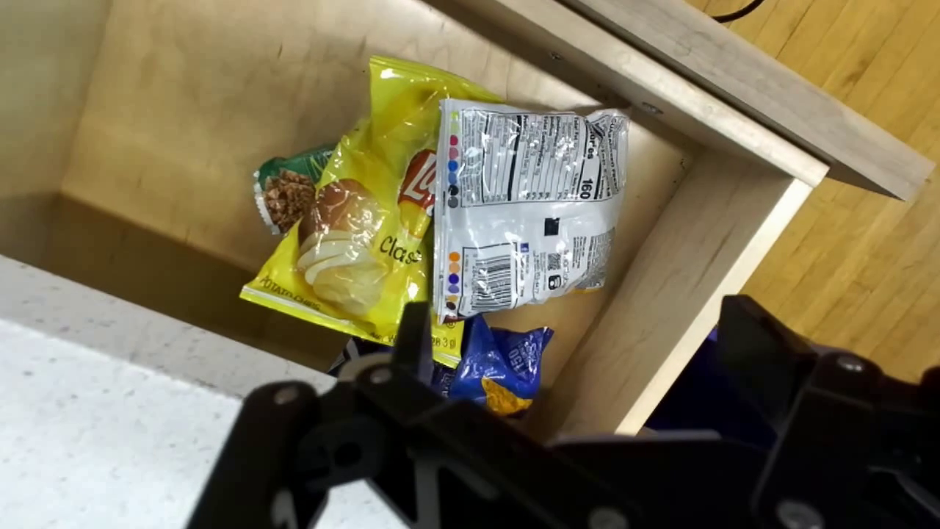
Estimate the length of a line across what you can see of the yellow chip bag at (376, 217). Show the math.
Physical span: about 15.3 cm
Endpoints: (318, 323), (456, 76)
Apparent span = sqrt((456 - 318)^2 + (323 - 76)^2) = 283 px
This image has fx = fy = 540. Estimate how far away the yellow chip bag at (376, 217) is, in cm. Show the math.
Distance from the camera = focal length * physical span / apparent span = 540 * 15.3 / 283 = 29.2 cm
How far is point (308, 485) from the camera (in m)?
0.109
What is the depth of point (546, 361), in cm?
39.0
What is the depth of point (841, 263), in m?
1.207
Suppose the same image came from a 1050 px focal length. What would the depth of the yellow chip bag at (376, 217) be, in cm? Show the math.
Distance from the camera = focal length * physical span / apparent span = 1050 * 15.3 / 283 = 56.8 cm
